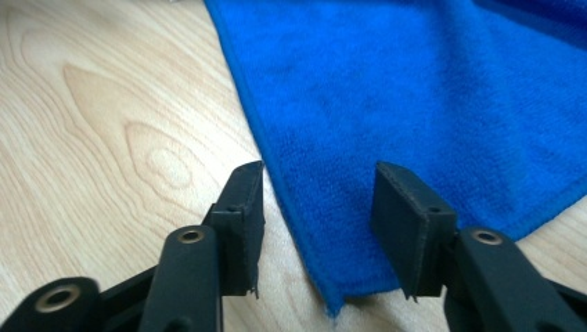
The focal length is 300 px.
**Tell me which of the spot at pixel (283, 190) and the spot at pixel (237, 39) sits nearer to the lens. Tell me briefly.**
Should be the spot at pixel (283, 190).

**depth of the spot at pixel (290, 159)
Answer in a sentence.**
I'd estimate 12.6 cm.

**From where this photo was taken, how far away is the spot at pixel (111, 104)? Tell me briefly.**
Looks like 14.1 cm.

